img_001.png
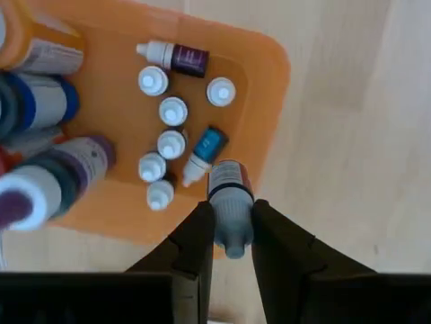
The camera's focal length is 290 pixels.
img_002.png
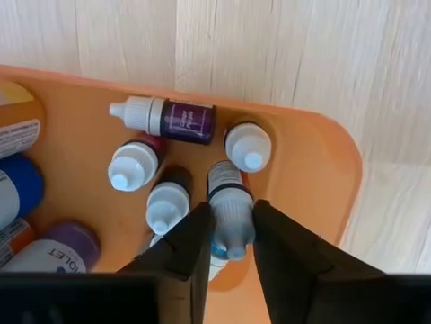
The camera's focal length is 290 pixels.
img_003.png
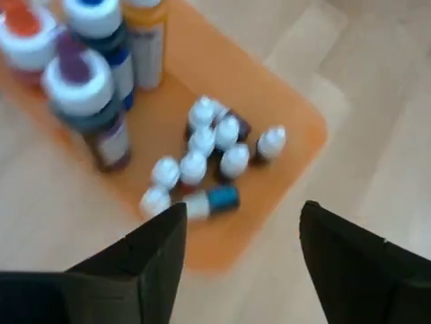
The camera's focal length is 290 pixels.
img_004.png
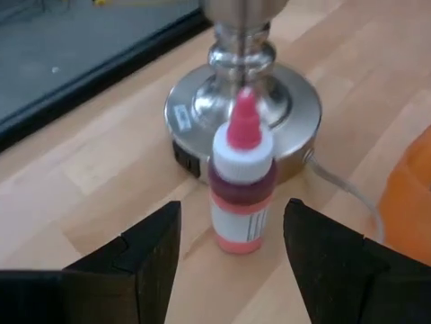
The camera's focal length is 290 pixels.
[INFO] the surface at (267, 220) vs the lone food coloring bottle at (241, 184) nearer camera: the lone food coloring bottle at (241, 184)
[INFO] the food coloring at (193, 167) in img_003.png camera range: 8 inches
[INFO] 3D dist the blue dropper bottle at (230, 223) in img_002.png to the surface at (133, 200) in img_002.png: 3 inches
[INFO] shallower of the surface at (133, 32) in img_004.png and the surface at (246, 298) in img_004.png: the surface at (246, 298) in img_004.png
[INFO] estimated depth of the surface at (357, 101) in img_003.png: 12 inches
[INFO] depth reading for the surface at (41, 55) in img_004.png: 76 inches
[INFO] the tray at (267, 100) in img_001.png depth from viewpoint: 9 inches
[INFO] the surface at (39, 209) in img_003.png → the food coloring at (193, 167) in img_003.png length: 4 inches
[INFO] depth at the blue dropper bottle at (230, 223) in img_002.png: 4 inches
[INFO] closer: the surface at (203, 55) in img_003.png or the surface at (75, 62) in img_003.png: the surface at (75, 62) in img_003.png
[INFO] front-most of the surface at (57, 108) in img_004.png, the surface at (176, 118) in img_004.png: the surface at (176, 118) in img_004.png
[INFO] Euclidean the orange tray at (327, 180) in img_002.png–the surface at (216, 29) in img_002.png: 4 inches
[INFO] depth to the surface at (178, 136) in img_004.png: 9 inches
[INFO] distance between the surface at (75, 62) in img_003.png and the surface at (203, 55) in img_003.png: 7 inches
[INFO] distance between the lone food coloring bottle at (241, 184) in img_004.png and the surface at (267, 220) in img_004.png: 3 inches
